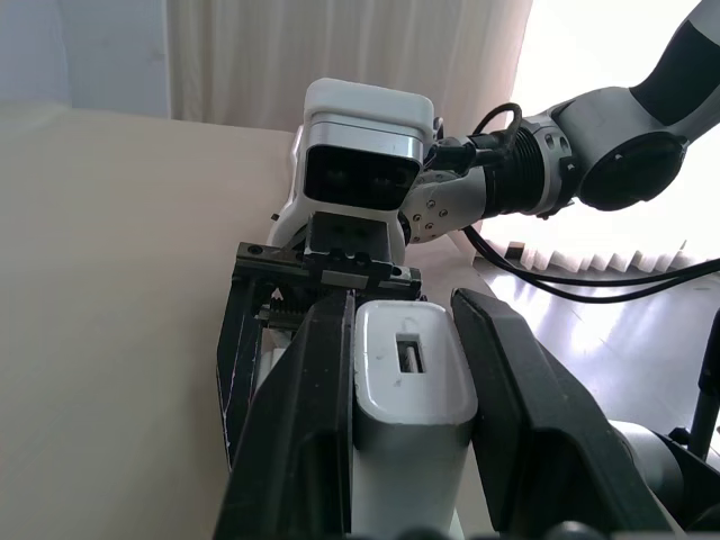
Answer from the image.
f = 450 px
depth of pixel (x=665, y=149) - 0.272 m
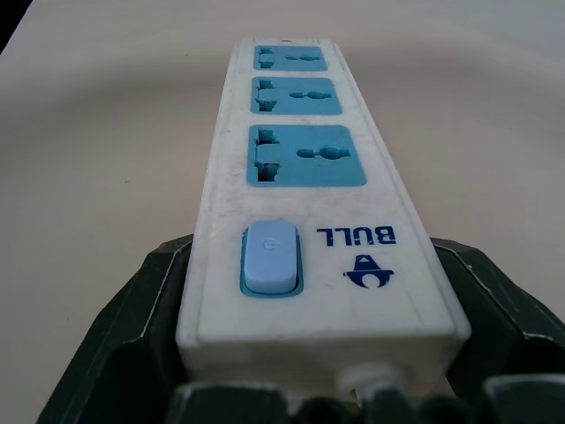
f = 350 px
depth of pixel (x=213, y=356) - 0.060 m
